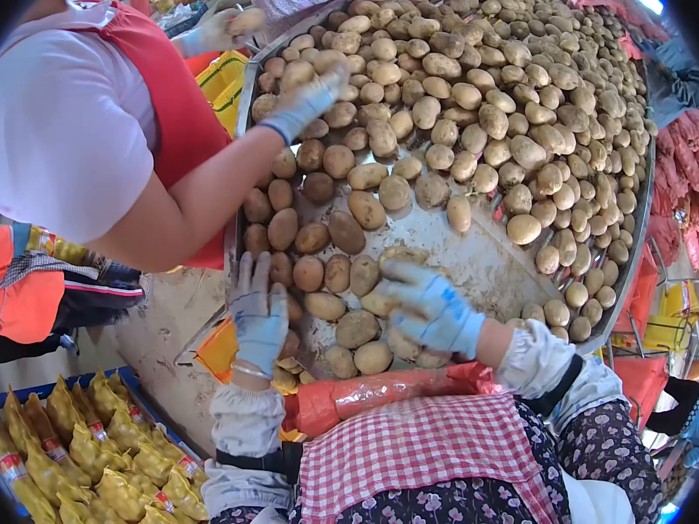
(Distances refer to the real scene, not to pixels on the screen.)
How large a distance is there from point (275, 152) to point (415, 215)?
0.262 m

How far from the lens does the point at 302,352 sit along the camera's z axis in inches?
18.01

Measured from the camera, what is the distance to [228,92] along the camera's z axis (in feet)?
1.861

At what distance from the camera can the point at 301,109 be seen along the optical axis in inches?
12.05

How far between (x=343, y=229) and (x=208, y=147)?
0.252 metres

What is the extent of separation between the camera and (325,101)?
1.079 feet

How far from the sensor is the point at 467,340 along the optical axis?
29.3 cm

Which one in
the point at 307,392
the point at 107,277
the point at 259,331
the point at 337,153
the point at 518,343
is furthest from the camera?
the point at 107,277

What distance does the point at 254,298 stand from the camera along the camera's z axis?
0.351m

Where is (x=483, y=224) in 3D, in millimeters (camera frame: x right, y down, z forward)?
(246, -70, 445)

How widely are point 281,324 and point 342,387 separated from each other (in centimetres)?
14.3

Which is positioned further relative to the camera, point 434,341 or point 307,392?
point 307,392

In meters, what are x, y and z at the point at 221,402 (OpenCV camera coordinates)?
(-0.169, 0.185, 0.291)

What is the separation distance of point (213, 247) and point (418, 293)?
0.410m

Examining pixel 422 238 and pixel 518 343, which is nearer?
pixel 518 343

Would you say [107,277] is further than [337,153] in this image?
Yes

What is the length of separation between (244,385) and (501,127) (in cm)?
56.7

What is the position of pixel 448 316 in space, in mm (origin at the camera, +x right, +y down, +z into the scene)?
(118, 64, 299)

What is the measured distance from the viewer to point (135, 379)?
1.116 meters

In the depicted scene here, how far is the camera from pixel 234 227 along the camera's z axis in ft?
1.393

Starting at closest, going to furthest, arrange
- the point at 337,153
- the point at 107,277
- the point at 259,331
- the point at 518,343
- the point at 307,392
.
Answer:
the point at 518,343 → the point at 259,331 → the point at 307,392 → the point at 337,153 → the point at 107,277

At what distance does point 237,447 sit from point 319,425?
138mm

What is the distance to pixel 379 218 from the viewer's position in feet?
1.419
